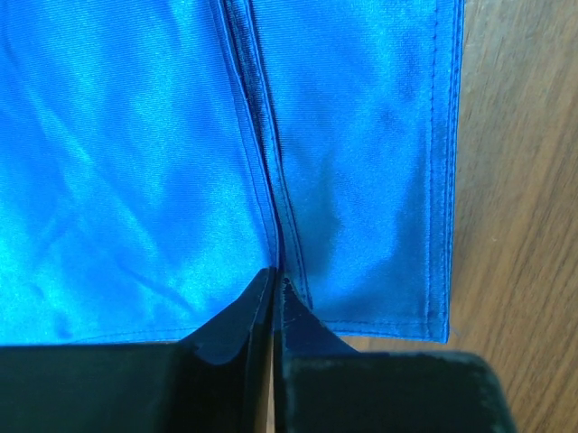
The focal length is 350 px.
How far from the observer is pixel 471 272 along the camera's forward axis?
146 millimetres

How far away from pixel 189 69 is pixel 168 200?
0.179ft

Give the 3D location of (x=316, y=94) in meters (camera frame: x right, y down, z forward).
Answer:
(0.008, -0.045, 0.125)

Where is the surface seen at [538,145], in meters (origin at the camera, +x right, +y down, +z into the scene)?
(0.085, -0.026, 0.122)

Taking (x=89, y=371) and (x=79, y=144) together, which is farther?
(x=79, y=144)

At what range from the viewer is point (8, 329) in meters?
0.198

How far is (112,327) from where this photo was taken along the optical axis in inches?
7.41

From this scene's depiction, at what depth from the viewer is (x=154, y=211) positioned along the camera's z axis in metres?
0.155

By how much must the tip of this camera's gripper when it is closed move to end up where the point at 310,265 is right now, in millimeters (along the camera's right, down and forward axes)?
(15, -4, 6)

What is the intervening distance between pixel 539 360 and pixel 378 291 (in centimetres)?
8.4

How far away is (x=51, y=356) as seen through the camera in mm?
33

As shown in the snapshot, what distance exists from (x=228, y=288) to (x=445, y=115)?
4.60 inches

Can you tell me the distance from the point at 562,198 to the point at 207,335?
13.3cm

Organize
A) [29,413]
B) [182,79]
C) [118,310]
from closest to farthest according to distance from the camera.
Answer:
[29,413]
[182,79]
[118,310]

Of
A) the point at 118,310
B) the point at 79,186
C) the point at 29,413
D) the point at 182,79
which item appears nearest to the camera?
the point at 29,413

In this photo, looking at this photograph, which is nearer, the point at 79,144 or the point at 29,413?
the point at 29,413

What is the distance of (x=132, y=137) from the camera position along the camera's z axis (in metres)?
0.142

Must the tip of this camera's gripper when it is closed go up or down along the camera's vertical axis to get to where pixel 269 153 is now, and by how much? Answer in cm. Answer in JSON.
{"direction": "up", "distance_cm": 5.0}

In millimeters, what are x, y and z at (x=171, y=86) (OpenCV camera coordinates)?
(-47, -50, 132)

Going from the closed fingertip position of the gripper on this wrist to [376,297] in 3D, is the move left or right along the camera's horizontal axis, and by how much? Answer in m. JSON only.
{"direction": "right", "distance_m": 0.044}

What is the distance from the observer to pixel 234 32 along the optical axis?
0.388 feet

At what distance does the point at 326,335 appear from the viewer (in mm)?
81

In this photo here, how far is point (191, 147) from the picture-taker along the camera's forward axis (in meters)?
0.140

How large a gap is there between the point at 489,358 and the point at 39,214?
22.3 centimetres

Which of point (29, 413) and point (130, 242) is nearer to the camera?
point (29, 413)

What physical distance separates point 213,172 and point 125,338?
11.2cm

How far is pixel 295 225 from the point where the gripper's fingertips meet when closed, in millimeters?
24
